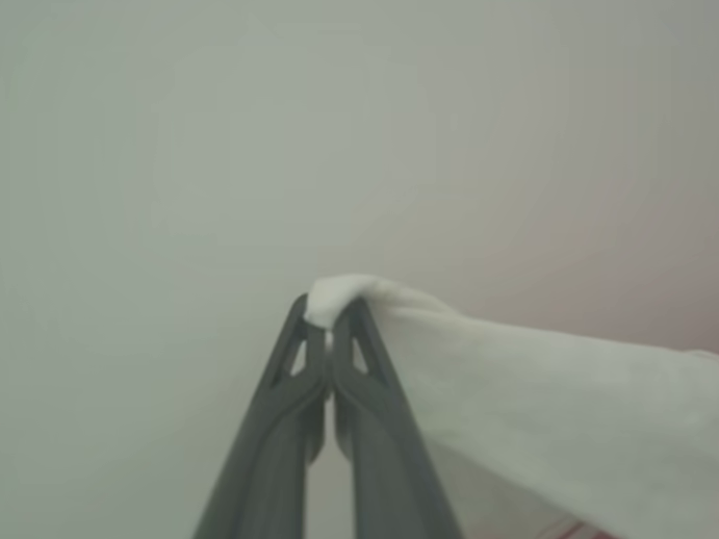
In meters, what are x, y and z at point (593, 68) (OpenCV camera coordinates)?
(0.112, -0.097, 0.245)

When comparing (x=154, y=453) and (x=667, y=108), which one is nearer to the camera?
(x=667, y=108)

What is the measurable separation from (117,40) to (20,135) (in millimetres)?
67

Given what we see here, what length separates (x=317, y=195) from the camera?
25.7 centimetres

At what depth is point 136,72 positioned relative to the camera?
0.231 metres

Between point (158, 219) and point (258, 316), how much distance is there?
7.3 cm

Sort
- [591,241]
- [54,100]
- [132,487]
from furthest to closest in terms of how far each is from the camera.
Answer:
[132,487] → [591,241] → [54,100]

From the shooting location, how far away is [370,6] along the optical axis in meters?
0.229

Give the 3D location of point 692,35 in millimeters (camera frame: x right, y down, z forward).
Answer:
(160, -113, 243)

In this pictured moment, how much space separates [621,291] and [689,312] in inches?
1.83

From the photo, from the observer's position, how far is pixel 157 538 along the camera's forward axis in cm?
32.9

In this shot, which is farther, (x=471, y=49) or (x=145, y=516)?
(x=145, y=516)

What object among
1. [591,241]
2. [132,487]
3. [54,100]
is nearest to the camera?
[54,100]

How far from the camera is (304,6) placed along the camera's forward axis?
227 millimetres

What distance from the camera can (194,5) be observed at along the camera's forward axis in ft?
0.733

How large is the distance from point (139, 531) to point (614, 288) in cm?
33.2

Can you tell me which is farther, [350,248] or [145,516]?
[145,516]

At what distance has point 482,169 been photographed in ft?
0.848

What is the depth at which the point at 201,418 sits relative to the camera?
0.980 ft

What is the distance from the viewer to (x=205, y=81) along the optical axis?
9.24 inches

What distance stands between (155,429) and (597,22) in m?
0.322

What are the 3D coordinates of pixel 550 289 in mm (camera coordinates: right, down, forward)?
(106, 11, 284)

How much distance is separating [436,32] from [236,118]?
10.1cm
